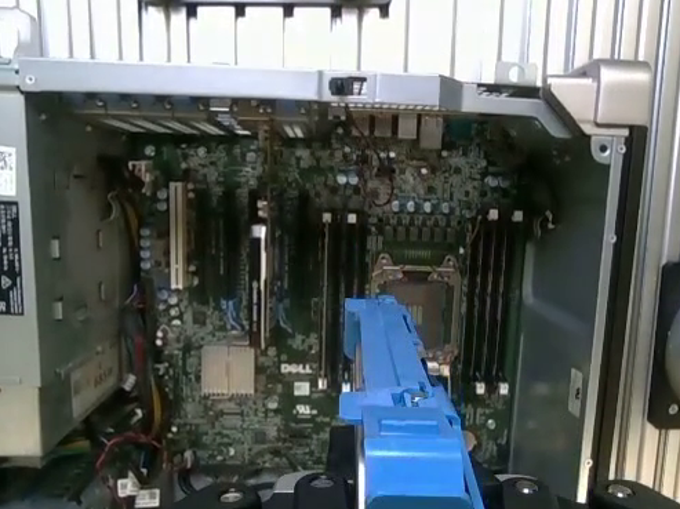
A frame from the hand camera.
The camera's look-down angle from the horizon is 88°.
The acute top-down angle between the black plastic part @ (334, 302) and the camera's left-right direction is 89°.
